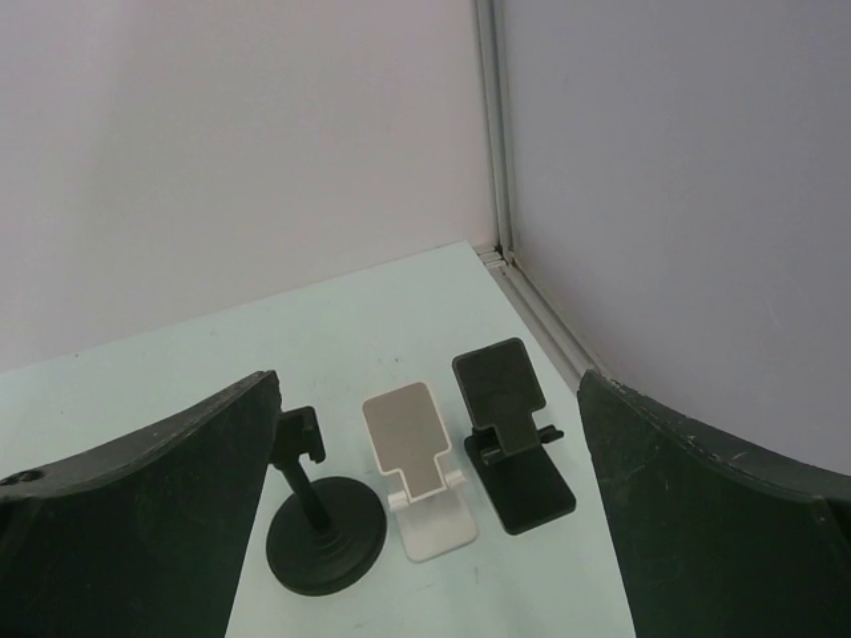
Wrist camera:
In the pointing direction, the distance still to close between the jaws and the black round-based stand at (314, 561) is 1.7 inches.
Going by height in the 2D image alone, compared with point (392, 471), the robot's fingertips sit higher.
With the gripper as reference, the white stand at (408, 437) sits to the left.
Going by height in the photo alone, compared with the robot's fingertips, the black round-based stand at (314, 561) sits lower.
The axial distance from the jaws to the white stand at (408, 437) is 4.7 inches.
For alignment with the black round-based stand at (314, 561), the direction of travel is left.
